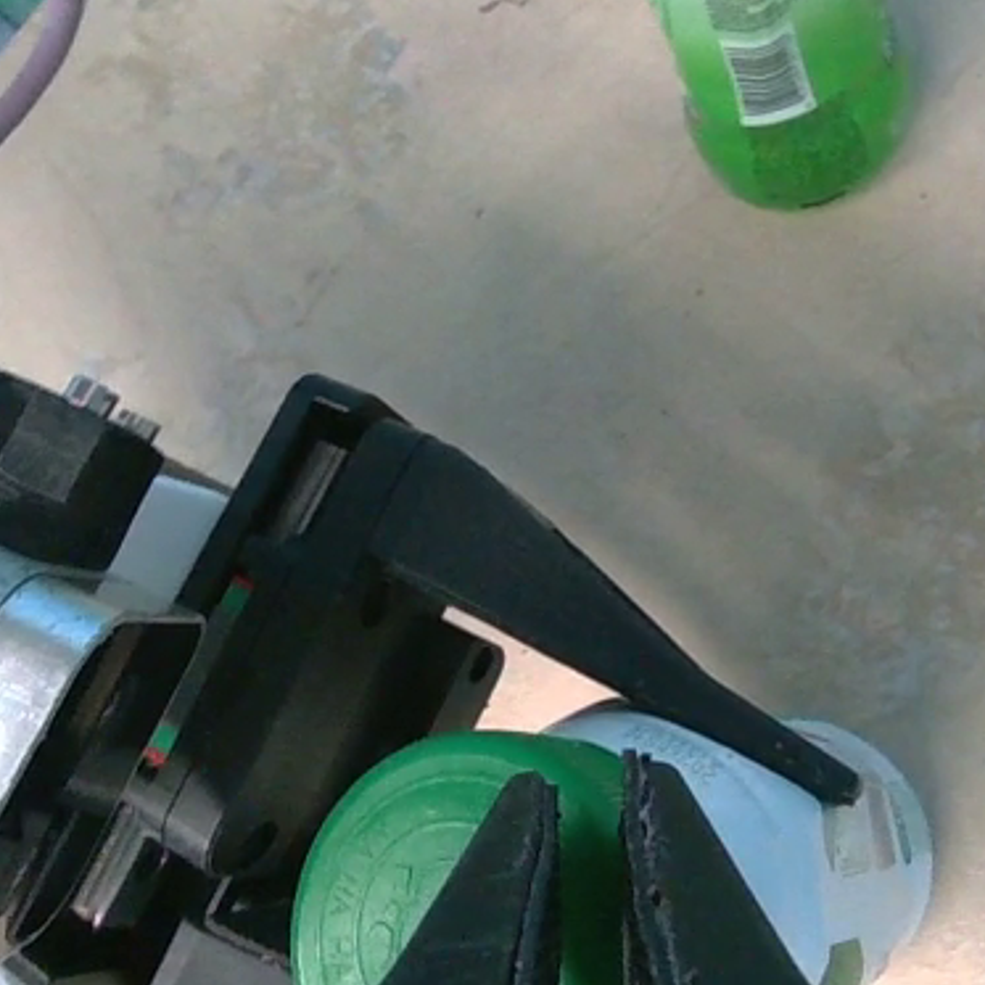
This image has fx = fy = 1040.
Prompt: With the green translucent bottle at 775,43 as the reference, is the white bottle at 864,859 down or up on screen?
Response: down

Prompt: Is the claw left of the green translucent bottle at 775,43? Yes or no?
Response: Yes.

Prompt: gripper left of the white bottle at 864,859? Yes or no?
Response: Yes.

